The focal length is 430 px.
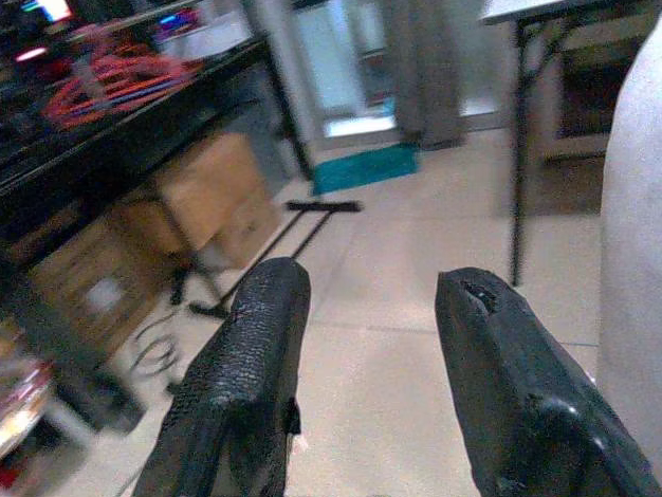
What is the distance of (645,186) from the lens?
258mm

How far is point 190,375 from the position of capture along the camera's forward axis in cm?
6.2

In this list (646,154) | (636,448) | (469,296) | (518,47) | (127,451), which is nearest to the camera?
(636,448)

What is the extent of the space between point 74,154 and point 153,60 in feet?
0.940

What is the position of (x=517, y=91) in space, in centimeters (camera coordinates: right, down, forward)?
(38.0, -31.9, 87.4)

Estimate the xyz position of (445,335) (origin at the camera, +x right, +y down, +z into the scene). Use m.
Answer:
(0.024, 0.018, 0.090)

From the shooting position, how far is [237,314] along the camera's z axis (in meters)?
0.071

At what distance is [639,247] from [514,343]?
25.6cm

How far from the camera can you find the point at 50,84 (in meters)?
1.100

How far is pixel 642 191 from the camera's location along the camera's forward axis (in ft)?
0.851

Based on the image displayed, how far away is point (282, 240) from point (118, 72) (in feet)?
2.555

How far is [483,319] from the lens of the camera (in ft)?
0.240

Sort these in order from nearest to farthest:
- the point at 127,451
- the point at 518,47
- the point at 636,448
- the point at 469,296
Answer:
the point at 636,448 < the point at 469,296 < the point at 518,47 < the point at 127,451

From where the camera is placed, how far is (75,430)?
1.075 metres

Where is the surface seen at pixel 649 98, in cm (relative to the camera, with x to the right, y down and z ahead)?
(19.6, -9.2, 26.4)

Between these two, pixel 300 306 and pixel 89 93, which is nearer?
pixel 300 306

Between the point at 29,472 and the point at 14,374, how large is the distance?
0.349m

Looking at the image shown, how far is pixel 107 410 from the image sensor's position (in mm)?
1081

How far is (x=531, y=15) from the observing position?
77.4cm

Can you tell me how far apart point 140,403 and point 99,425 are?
0.109 m

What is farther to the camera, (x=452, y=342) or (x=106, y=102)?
(x=106, y=102)

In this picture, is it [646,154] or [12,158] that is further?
[12,158]

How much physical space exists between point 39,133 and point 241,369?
1276mm
